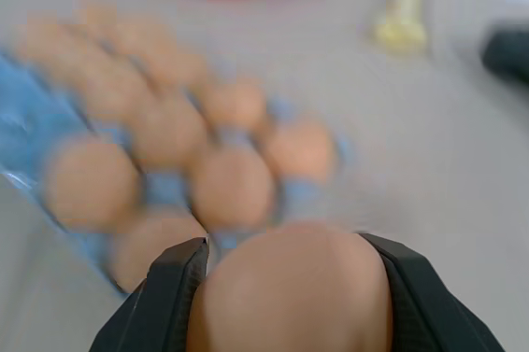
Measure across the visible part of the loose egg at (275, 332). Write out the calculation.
Actual span ~ 4.0 cm
Edges: (189, 332), (391, 332)
Apparent span = 391 - 189 = 202 px
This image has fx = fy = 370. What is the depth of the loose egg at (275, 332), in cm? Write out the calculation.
Distance = focal length * actual span / apparent span = 370 * 4.0 / 202 = 7.3 cm
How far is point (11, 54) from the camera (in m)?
0.251
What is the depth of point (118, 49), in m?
0.262
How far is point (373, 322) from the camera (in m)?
0.070
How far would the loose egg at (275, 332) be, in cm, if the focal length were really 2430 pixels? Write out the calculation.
Distance = focal length * actual span / apparent span = 2430 * 4.0 / 202 = 48.1 cm
